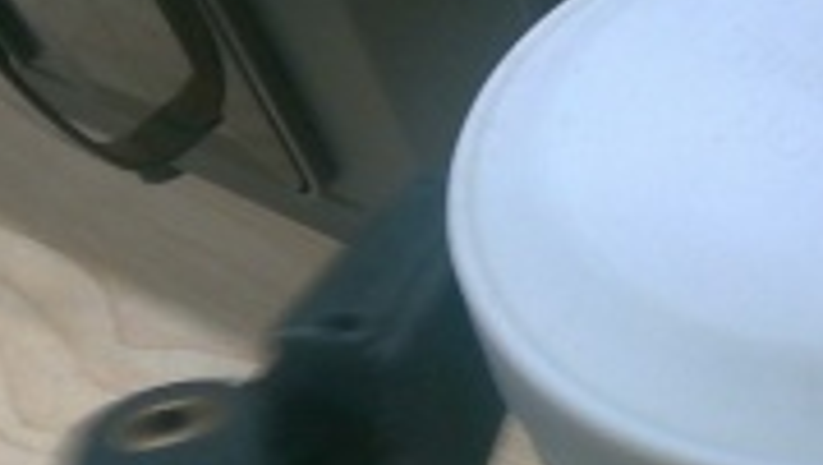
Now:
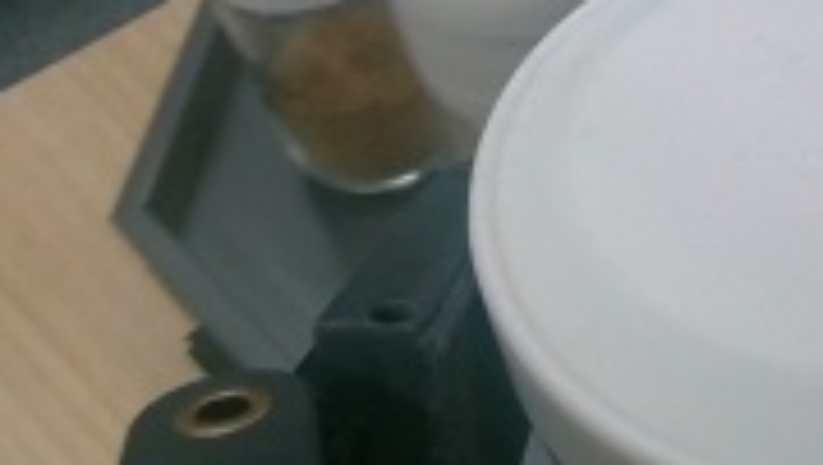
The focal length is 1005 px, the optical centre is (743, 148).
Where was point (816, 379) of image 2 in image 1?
moved
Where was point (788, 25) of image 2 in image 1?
moved
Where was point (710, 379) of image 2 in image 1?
moved
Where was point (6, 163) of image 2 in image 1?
out of view
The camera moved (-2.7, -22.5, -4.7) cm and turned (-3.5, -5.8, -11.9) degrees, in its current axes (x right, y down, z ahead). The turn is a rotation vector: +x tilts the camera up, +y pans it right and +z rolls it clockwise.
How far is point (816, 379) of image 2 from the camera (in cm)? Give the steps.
In image 1: it moved, so can't triangulate
Depth by eye ≈ 5.6 cm
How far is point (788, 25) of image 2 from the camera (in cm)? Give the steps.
In image 1: it moved, so can't triangulate
Depth by eye ≈ 7.6 cm
